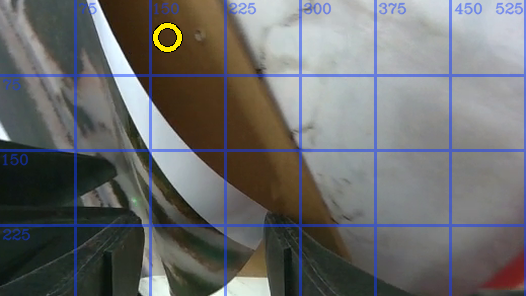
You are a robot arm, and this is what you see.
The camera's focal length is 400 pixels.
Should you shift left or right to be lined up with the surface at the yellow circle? left
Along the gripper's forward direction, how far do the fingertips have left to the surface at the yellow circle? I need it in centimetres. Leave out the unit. 5
